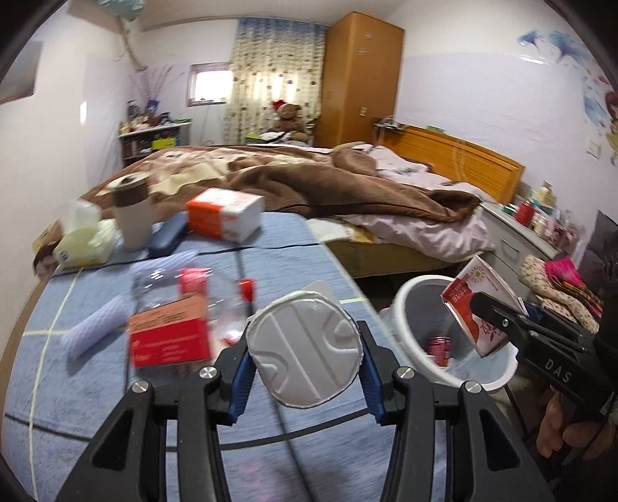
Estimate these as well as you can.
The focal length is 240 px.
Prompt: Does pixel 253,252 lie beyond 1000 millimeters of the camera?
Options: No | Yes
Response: No

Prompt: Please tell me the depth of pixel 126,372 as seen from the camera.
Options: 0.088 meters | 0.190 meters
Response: 0.190 meters

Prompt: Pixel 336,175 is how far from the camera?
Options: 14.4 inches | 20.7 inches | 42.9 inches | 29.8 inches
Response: 29.8 inches

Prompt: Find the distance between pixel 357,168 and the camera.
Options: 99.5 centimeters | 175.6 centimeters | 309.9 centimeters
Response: 99.5 centimeters

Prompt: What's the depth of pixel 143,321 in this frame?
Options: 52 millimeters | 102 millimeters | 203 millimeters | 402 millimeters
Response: 203 millimeters

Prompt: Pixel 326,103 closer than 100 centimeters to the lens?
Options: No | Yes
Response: No

